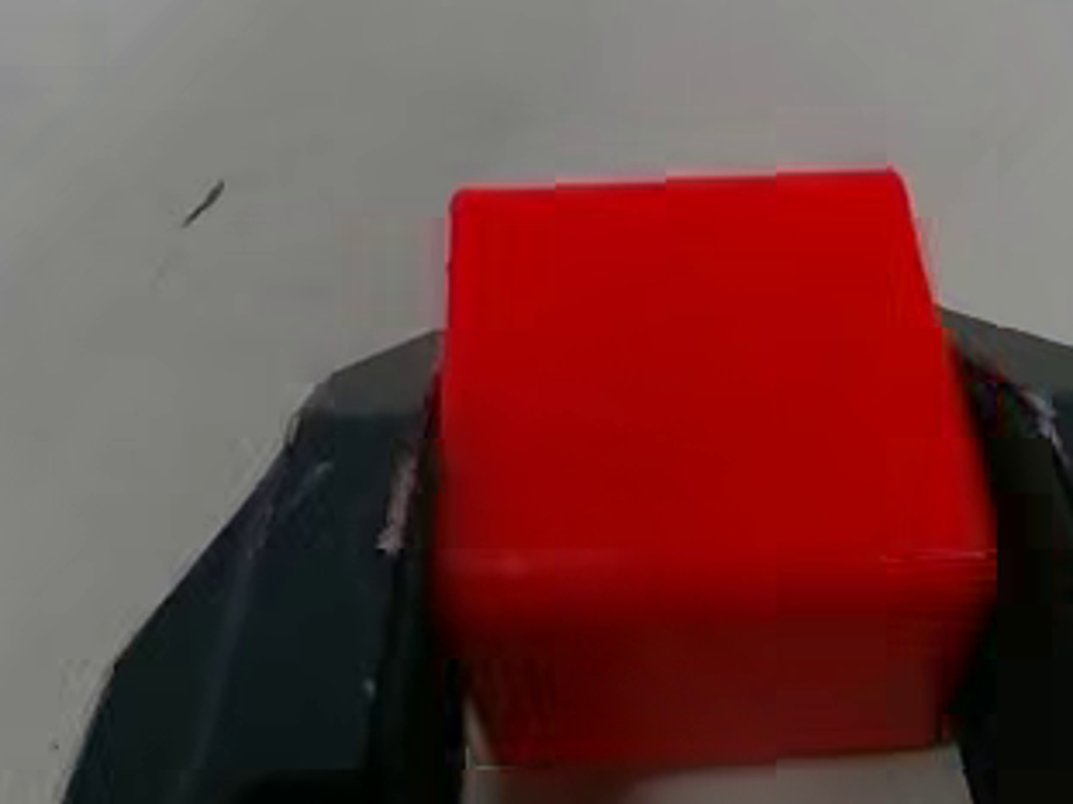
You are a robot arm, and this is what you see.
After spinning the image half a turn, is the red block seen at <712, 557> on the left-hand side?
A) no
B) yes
B
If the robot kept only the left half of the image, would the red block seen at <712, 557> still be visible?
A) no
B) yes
A
